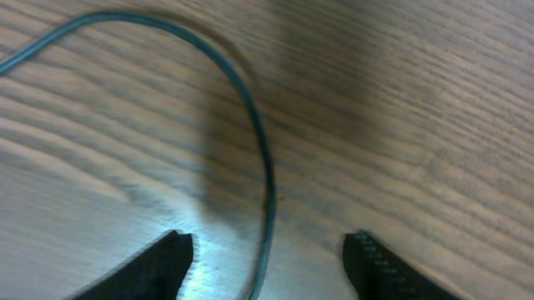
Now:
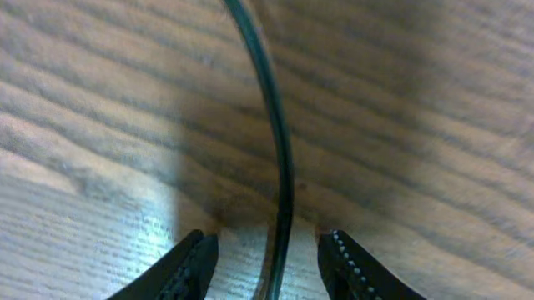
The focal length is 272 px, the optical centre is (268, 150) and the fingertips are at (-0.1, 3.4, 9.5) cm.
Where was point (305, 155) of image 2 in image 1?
[284, 178]
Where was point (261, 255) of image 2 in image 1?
[253, 246]
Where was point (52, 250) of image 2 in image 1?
[107, 242]
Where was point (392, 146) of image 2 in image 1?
[342, 172]
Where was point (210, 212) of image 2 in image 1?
[220, 216]
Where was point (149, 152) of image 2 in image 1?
[180, 174]
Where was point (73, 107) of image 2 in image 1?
[130, 144]
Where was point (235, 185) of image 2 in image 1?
[237, 198]
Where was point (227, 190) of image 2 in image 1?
[231, 201]
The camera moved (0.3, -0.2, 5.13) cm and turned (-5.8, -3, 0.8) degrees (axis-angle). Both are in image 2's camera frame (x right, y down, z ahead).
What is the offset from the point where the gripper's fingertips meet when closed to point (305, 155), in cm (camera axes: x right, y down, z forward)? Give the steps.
In image 1: (284, 178)
Lens distortion: small
With the camera's turn undone = (284, 178) rotated by (5.8, 3, -0.8) degrees = (298, 150)
Disparity in x = 298 - 305 = -7 px, too small to triangulate
Depth by eye ~ 10.0 cm
Right of the camera = (x - centre x) * depth / focal length = (305 - 268) * 10.0 / 272 = 1.4 cm
Down from the camera = (y - centre y) * depth / focal length = (155 - 150) * 10.0 / 272 = 0.2 cm
Offset = (right, down, depth) - fingertips = (1.4, 0.2, 10.0) - (-0.1, 3.4, 9.5) = (1.5, -3.2, 0.5) cm
Between the fingers? no
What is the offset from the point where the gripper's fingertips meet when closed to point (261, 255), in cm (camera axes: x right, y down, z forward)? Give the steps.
In image 1: (253, 246)
Lens distortion: small
With the camera's turn undone = (253, 246) rotated by (5.8, 3, -0.8) degrees = (269, 216)
Disparity in y = 216 - 255 = -39 px
Pixels from centre = 216 - 150 = 66 px
Depth = (focal length * move down - pixels from centre * move ahead) / disparity = (272 * (-0.2) - 66 * 5.13) / (-39) = (-54.4 - 338.58) / (-39) = -392.98 / (-39) = 10.1 cm
Right of the camera = (x - centre x) * depth / focal length = (261 - 268) * 10.1 / 272 = -0.3 cm
Down from the camera = (y - centre y) * depth / focal length = (255 - 150) * 10.1 / 272 = 3.9 cm
Offset = (right, down, depth) - fingertips = (-0.3, 3.9, 10.1) - (-0.1, 3.4, 9.5) = (-0.2, 0.5, 0.6) cm
Between the fingers? yes
